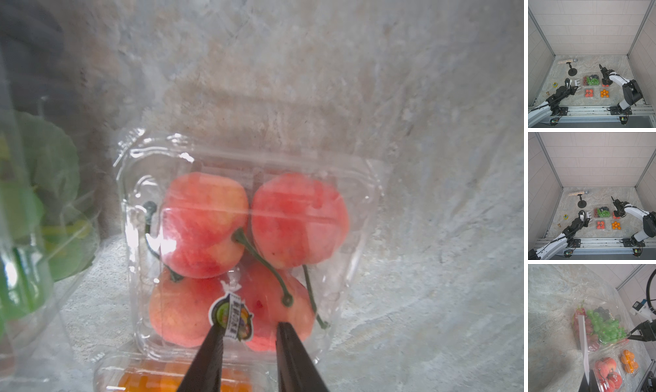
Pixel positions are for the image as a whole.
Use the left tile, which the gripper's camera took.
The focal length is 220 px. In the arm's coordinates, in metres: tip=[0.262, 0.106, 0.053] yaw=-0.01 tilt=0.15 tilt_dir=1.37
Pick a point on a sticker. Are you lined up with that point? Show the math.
Sticker: pixel (232, 316)
Spot straight below the gripper: (250, 325)
Gap right in the picture ≈ -0.008 m
Gap up in the picture ≈ 0.004 m
Picture right, in the arm's axes = (cos(yaw), sin(yaw)) = (cos(-0.01), sin(-0.01)) = (1.000, -0.010)
Picture up, in the arm's axes = (-sin(yaw), cos(yaw)) = (0.010, 1.000)
Move = gap right × picture right + gap up × picture up = -0.008 × (1.000, -0.010) + 0.004 × (0.010, 1.000) = (-0.008, 0.004) m
New position = tip + move = (0.262, 0.106) + (-0.008, 0.004) = (0.254, 0.110) m
Distance to move = √((-0.008)² + 0.004²) = 0.009 m
Lined up (within 0.02 m)? 0.009 < 0.02, so yes
